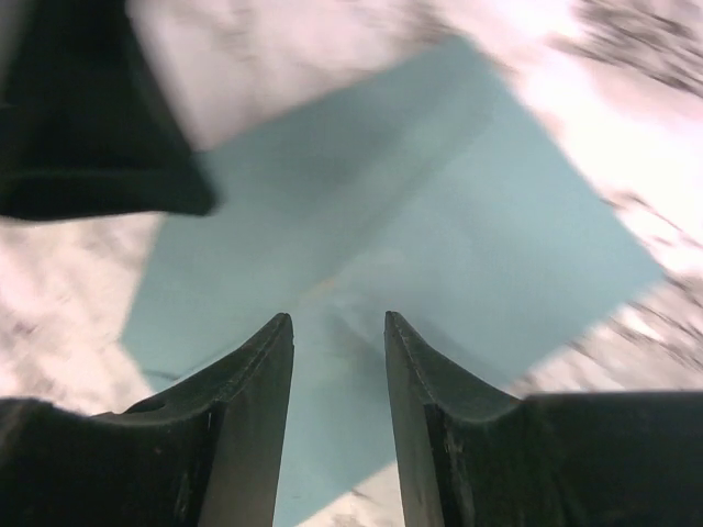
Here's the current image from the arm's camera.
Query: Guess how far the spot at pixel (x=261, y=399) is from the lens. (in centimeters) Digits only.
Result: 9.7
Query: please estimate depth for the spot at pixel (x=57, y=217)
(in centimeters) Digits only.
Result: 13.7
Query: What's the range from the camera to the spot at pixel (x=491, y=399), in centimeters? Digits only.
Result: 7.4
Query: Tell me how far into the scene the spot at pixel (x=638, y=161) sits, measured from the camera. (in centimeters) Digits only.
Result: 16.5
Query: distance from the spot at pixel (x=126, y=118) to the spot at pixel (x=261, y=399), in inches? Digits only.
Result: 3.6
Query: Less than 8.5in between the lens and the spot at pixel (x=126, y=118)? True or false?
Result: True
